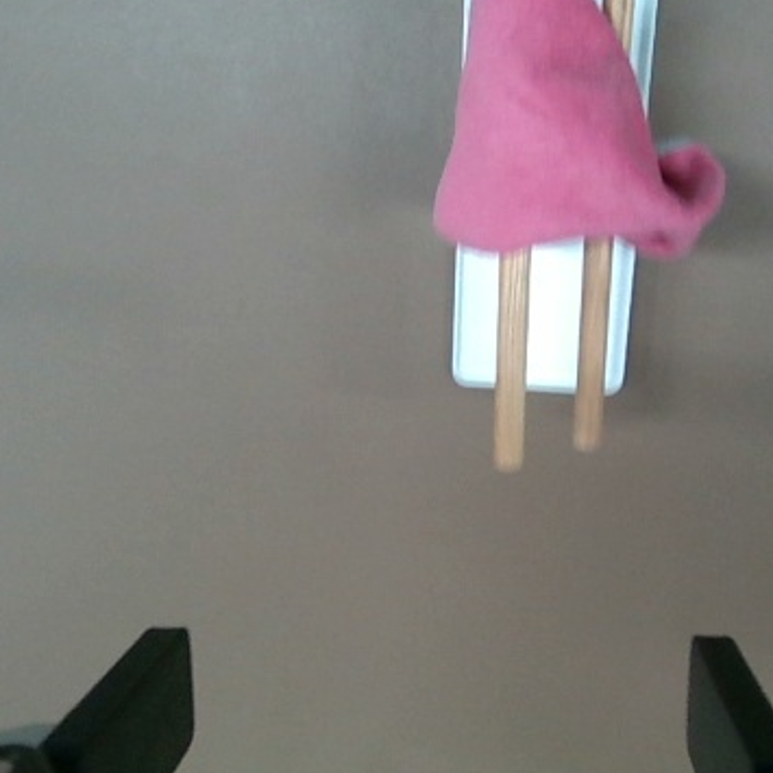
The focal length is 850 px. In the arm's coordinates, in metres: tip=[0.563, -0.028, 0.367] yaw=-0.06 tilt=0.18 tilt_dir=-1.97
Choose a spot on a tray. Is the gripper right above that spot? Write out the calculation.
Tray: at (549, 297)
Spot straight below the gripper: (504, 365)
Offset right in the image ≈ 0.021 m
Offset up in the image ≈ 0.011 m
Image right, in the arm's axes = (cos(yaw), sin(yaw)) = (cos(-0.06), sin(-0.06)) = (0.998, -0.060)
Image up, in the arm's axes = (-sin(yaw), cos(yaw)) = (0.060, 0.998)
Move = offset right × image right + offset up × image up = 0.021 × (0.998, -0.060) + 0.011 × (0.060, 0.998) = (0.022, 0.010) m
Target = tip + move = (0.563, -0.028) + (0.022, 0.010) = (0.585, -0.018) m
Distance to move = √(0.022² + 0.010²) = 0.024 m
Lined up (within 0.02 m)? 0.024 ≥ 0.02, so no
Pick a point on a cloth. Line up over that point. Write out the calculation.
Cloth: at (554, 114)
Spot straight below the gripper: (504, 365)
Offset right in the image ≈ 0.023 m
Offset up in the image ≈ 0.113 m
Image right, in the arm's axes = (cos(yaw), sin(yaw)) = (cos(-0.06), sin(-0.06)) = (0.998, -0.060)
Image up, in the arm's axes = (-sin(yaw), cos(yaw)) = (0.060, 0.998)
Move = offset right × image right + offset up × image up = 0.023 × (0.998, -0.060) + 0.113 × (0.060, 0.998) = (0.030, 0.111) m
Target = tip + move = (0.563, -0.028) + (0.030, 0.111) = (0.593, 0.083) m
Distance to move = √(0.030² + 0.111²) = 0.115 m
Lined up before moving (within 0.02 m)? 0.115 ≥ 0.02, so no
